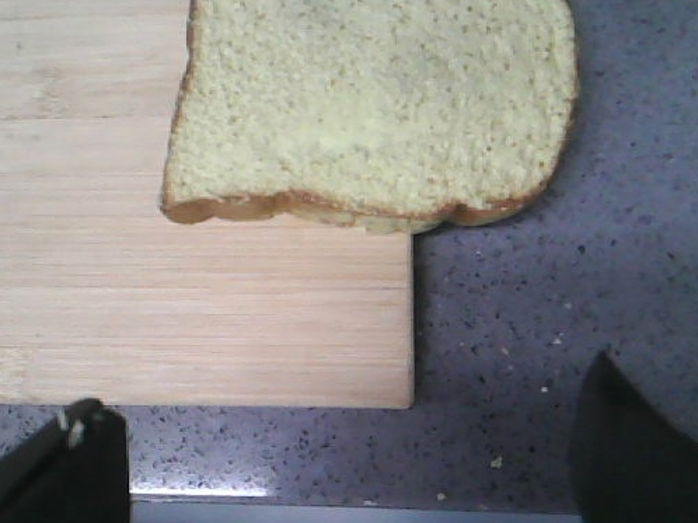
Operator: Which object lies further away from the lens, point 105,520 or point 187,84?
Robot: point 187,84
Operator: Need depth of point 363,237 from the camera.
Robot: 9.8 inches
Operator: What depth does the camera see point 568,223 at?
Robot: 10.2 inches
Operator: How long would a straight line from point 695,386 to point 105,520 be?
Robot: 8.2 inches
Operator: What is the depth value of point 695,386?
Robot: 9.6 inches
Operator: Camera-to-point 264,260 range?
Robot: 9.9 inches
